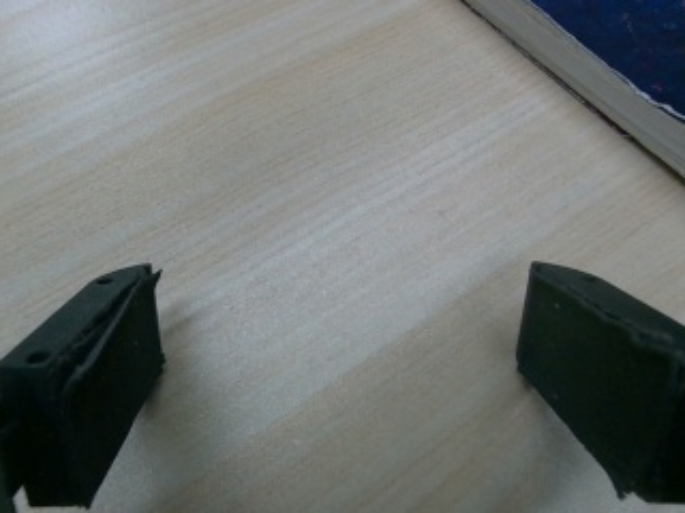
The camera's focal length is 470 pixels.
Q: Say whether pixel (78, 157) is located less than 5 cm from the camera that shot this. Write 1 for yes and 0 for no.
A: 0
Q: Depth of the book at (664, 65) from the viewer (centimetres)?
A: The book at (664, 65) sits about 12.9 cm away.
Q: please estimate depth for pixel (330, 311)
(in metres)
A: 0.107 m.
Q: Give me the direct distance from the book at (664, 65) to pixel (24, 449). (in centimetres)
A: Straight line: 16.3 cm.
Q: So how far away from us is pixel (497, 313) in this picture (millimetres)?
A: The depth is 110 mm.
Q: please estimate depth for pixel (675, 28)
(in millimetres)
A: About 135 mm from the camera.
